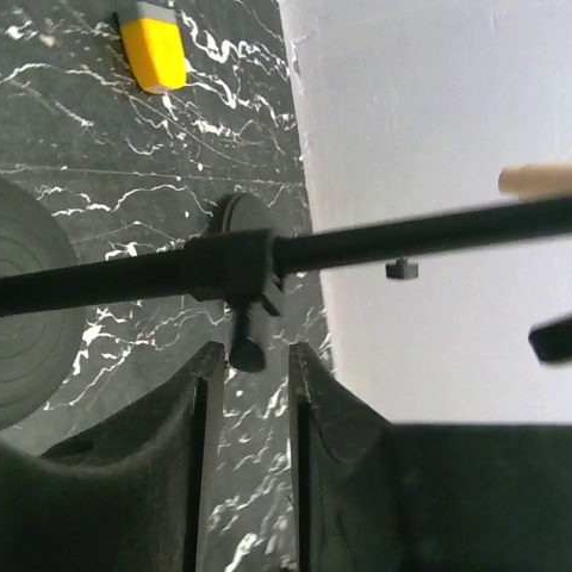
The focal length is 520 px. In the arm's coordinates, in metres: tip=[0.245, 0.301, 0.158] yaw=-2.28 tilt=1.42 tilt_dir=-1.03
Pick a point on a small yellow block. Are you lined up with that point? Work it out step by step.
Small yellow block: at (159, 70)
Going straight down, the gripper lands at: (253, 352)
Offset right in the image ≈ 0.080 m, after correcting for the viewing angle (in raw pixels, the point is left of the landing spot)
Offset up in the image ≈ 0.216 m
Image right, in the arm's axes = (cos(yaw), sin(yaw)) = (cos(-2.28), sin(-2.28)) = (-0.651, -0.759)
Image up, in the arm's axes = (-sin(yaw), cos(yaw)) = (0.759, -0.651)
Move = offset right · image right + offset up · image up = 0.080 · (-0.651, -0.759) + 0.216 · (0.759, -0.651) = (0.112, -0.201) m
Goal = tip + move = (0.245, 0.301) + (0.112, -0.201) = (0.357, 0.100) m
Length of the move = √(0.112² + (-0.201)²) = 0.230 m
Lined up (within 0.02 m)? 0.230 ≥ 0.02, so no
